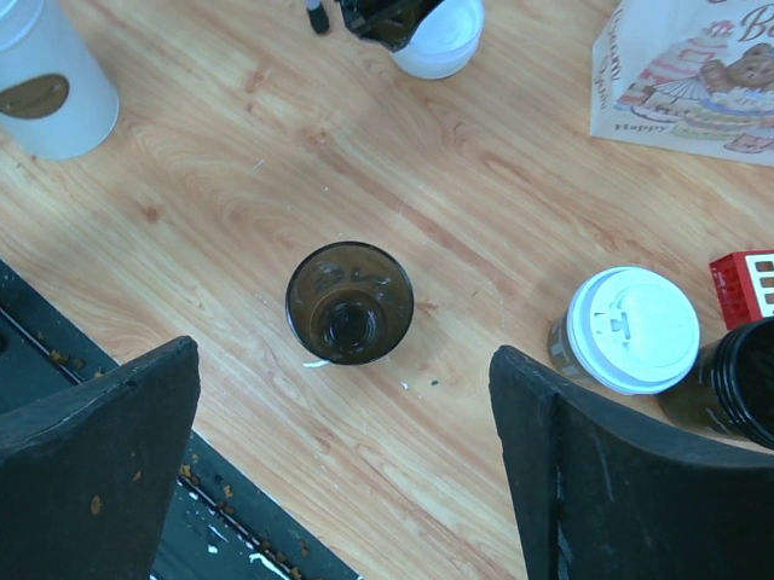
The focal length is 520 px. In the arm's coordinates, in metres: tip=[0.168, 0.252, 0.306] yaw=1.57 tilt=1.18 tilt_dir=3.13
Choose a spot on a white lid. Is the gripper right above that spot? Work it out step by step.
White lid: at (634, 325)
Going straight down, the gripper lands at: (348, 414)
Offset right in the image ≈ 0.196 m
Offset up in the image ≈ 0.052 m
Image right, in the arm's axes = (cos(yaw), sin(yaw)) = (cos(1.57), sin(1.57)) = (0.001, 1.000)
Image up, in the arm's axes = (-sin(yaw), cos(yaw)) = (-1.000, 0.001)
Move = offset right · image right + offset up · image up = 0.196 · (0.001, 1.000) + 0.052 · (-1.000, 0.001) = (-0.052, 0.196) m
New position = tip + move = (0.168, 0.252) + (-0.052, 0.196) = (0.116, 0.448) m
Distance to move = √((-0.052)² + 0.196²) = 0.203 m
Lined up (within 0.02 m)? 0.203 ≥ 0.02, so no
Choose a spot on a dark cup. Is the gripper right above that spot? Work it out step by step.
Dark cup: at (348, 301)
Going straight down, the gripper lands at: (348, 414)
Offset right in the image ≈ 0.000 m
Offset up in the image ≈ 0.094 m
Image right, in the arm's axes = (cos(yaw), sin(yaw)) = (cos(1.57), sin(1.57)) = (0.001, 1.000)
Image up, in the arm's axes = (-sin(yaw), cos(yaw)) = (-1.000, 0.001)
Move = offset right · image right + offset up · image up = 0.000 · (0.001, 1.000) + 0.094 · (-1.000, 0.001) = (-0.094, 0.000) m
New position = tip + move = (0.168, 0.252) + (-0.094, 0.000) = (0.074, 0.252) m
Distance to move = √((-0.094)² + 0.000²) = 0.094 m
Lined up (within 0.02 m)? 0.094 ≥ 0.02, so no
